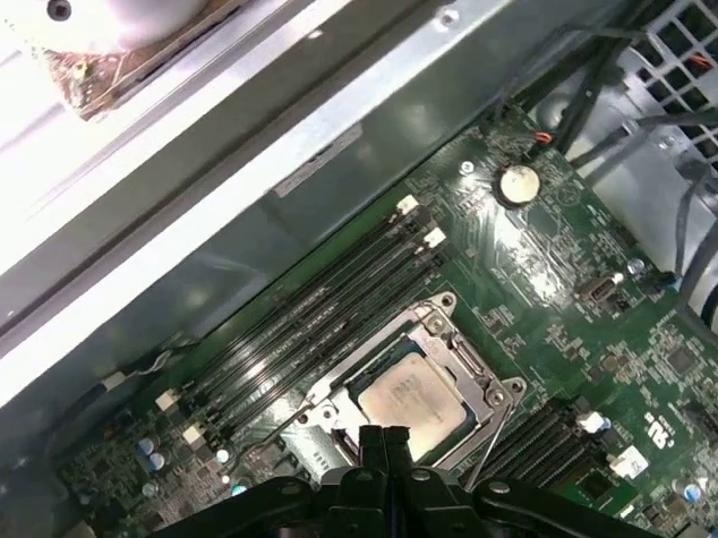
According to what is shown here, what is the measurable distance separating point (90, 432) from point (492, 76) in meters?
0.25

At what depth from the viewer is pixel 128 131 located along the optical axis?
0.26 meters

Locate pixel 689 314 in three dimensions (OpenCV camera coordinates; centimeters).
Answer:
(16.2, 2.2, 21.9)

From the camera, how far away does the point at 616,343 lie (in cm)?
22.9

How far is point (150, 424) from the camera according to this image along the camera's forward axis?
0.22 m

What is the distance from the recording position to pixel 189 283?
142 mm

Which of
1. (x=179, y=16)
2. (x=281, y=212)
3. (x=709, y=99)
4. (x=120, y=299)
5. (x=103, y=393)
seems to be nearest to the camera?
(x=120, y=299)

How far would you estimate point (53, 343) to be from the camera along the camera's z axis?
0.08 metres

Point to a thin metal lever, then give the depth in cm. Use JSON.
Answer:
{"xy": [487, 452], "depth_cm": 22.2}

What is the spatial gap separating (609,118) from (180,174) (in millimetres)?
256

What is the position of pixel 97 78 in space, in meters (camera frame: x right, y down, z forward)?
(-0.147, -0.107, 0.251)

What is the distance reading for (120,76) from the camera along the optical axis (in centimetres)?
25.1

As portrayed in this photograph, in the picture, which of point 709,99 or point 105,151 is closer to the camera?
point 709,99

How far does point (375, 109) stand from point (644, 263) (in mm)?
207

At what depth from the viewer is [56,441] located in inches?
7.11

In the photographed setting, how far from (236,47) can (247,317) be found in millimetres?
161

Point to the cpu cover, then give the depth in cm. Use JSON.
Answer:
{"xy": [451, 351], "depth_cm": 22.2}

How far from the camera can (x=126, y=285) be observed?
0.265ft

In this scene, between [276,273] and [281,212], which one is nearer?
[281,212]
